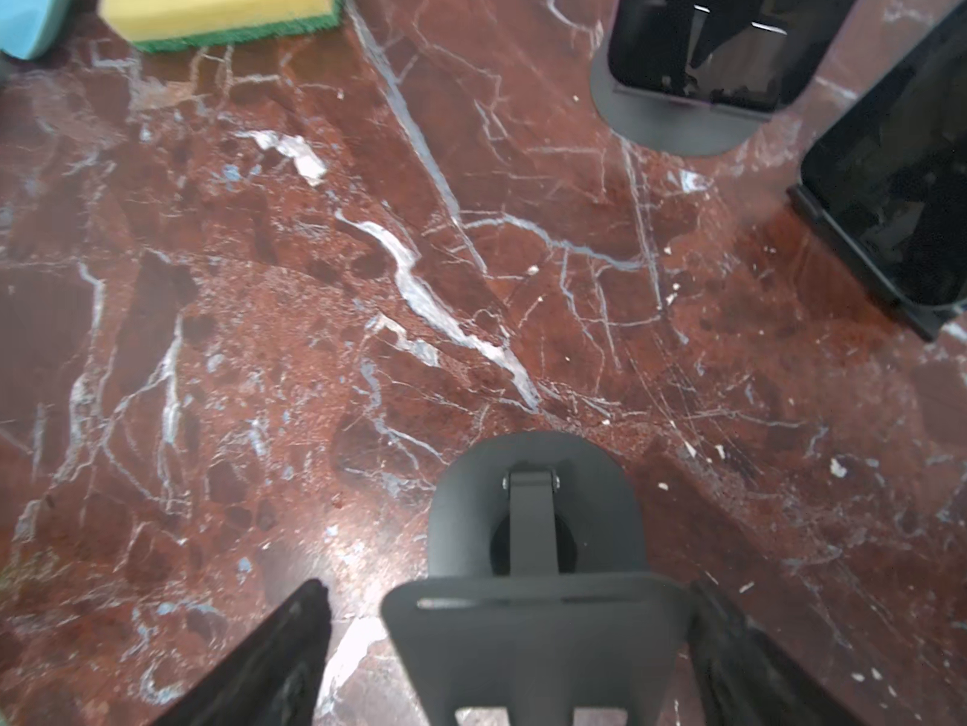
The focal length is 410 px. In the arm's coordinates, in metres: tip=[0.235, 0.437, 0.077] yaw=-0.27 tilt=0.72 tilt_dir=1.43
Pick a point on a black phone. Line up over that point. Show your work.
Black phone: pixel (740, 54)
Going straight down, the gripper lands at: (496, 599)
Error right in the image ≈ 0.082 m
Error up in the image ≈ 0.154 m
Image right, in the arm's axes = (cos(yaw), sin(yaw)) = (cos(-0.27), sin(-0.27)) = (0.964, -0.267)
Image up, in the arm's axes = (-sin(yaw), cos(yaw)) = (0.267, 0.964)
Move = error right × image right + error up × image up = 0.082 × (0.964, -0.267) + 0.154 × (0.267, 0.964) = (0.120, 0.127) m
New position = tip + move = (0.235, 0.437) + (0.120, 0.127) = (0.355, 0.564) m
Length of the move = √(0.120² + 0.127²) = 0.175 m
Lined up already (within 0.02 m)? 0.175 ≥ 0.02, so no
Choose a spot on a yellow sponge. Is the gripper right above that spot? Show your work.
Yellow sponge: pixel (155, 23)
Going straight down, the gripper lands at: (496, 599)
Error right in the image ≈ -0.176 m
Error up in the image ≈ 0.234 m
Image right, in the arm's axes = (cos(yaw), sin(yaw)) = (cos(-0.27), sin(-0.27)) = (0.964, -0.267)
Image up, in the arm's axes = (-sin(yaw), cos(yaw)) = (0.267, 0.964)
Move = error right × image right + error up × image up = -0.176 × (0.964, -0.267) + 0.234 × (0.267, 0.964) = (-0.107, 0.273) m
New position = tip + move = (0.235, 0.437) + (-0.107, 0.273) = (0.128, 0.710) m
Length of the move = √((-0.107)² + 0.273²) = 0.293 m
Lined up (within 0.02 m)? 0.293 ≥ 0.02, so no
